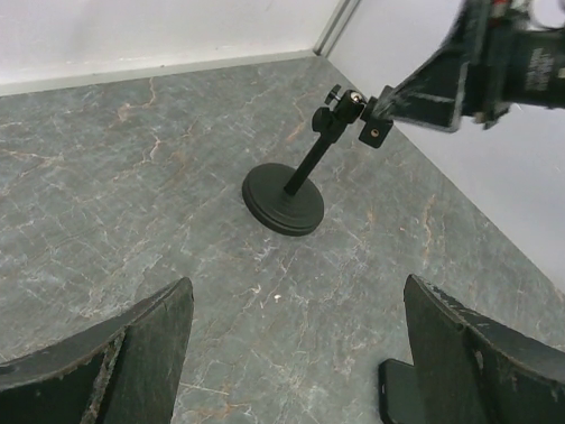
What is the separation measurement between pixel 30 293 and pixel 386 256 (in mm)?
423

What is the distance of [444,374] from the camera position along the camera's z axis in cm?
10.5

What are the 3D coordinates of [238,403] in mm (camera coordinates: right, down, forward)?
(-39, 171, 386)

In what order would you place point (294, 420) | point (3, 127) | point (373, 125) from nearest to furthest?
1. point (294, 420)
2. point (373, 125)
3. point (3, 127)

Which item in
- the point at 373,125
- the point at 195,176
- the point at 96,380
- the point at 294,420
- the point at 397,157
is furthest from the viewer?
the point at 397,157

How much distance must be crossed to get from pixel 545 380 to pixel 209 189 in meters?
0.493

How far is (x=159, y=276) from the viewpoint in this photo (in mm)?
433

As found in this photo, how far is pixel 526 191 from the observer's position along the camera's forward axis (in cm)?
77.6

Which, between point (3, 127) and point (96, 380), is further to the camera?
point (3, 127)

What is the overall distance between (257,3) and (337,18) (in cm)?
24.0

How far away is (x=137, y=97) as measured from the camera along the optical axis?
584mm

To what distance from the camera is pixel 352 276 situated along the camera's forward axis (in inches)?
21.60

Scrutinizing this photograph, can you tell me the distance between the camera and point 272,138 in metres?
0.657

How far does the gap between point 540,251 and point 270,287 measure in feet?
1.917

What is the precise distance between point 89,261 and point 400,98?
0.322 meters

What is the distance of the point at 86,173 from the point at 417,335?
43.0 centimetres

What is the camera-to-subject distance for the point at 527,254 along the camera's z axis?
2.600ft

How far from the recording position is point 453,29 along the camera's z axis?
13.04 inches

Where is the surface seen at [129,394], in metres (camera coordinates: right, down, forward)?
(-0.033, 0.039, 0.094)

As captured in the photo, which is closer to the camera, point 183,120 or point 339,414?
point 339,414

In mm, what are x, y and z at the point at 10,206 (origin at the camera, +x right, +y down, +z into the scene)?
(-249, -4, 412)

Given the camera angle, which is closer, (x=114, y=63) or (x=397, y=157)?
(x=114, y=63)

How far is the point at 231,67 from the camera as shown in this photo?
2.393 feet
